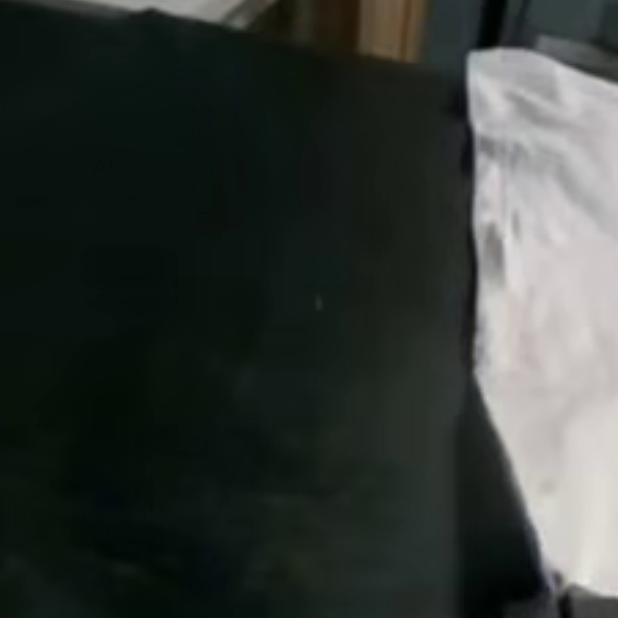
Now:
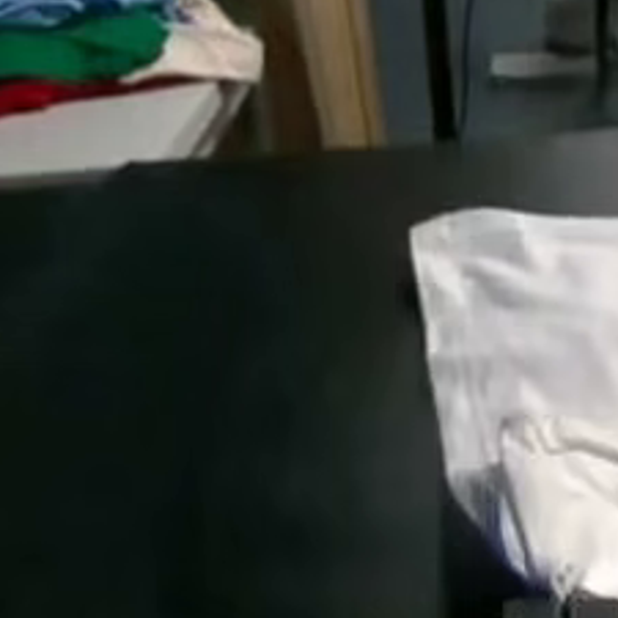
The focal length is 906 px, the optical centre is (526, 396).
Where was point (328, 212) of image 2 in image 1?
[352, 114]
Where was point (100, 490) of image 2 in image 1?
[24, 333]
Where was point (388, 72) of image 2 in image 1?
[433, 22]
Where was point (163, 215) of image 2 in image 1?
[174, 70]
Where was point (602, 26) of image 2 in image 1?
out of view
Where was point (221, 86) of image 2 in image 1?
out of view
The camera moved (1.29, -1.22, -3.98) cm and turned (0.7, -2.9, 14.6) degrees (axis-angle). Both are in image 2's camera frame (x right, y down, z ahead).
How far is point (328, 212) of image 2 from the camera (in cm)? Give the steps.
Same point in image 1: (352, 114)
Lens distortion: small
Without the rotation = (352, 114) rotated by (-0.7, 2.9, -14.6) degrees = (336, 175)
Shift in y = 175 - 212 = -37 px
Pixels from centre = 175 - 396 = -221 px
Depth = (focal length * move down - pixels from centre * move ahead) / shift = (906 * (-1.22) - (-221) * (-3.98)) / (-37) = (-1105.32 - 879.58) / (-37) = -1984.9 / (-37) = 53.6 cm
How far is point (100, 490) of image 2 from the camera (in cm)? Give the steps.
Same point in image 1: (24, 333)
Lens distortion: small
Without the rotation = (24, 333) rotated by (-0.7, 2.9, -14.6) degrees = (84, 465)
Shift in y = 465 - 490 = -25 px
Pixels from centre = 465 - 396 = 69 px
Depth = (focal length * move down - pixels from centre * move ahead) / shift = (906 * (-1.22) - 69 * (-3.98)) / (-25) = (-1105.32 - (-274.62)) / (-25) = -830.7 / (-25) = 33.2 cm
